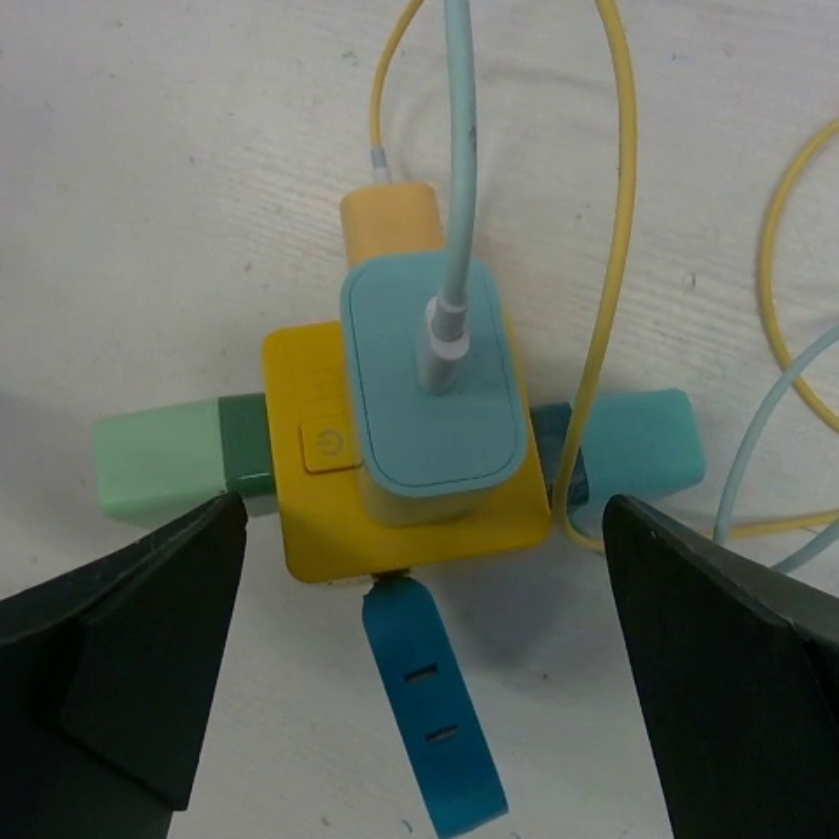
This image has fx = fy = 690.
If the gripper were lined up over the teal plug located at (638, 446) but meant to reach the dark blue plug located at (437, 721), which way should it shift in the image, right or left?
left

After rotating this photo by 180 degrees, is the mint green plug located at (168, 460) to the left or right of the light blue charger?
right

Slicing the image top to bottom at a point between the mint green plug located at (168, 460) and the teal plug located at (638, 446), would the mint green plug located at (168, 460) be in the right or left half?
left

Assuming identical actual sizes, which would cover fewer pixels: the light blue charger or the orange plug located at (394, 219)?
the orange plug

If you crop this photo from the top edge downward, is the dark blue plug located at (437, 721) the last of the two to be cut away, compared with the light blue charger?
yes

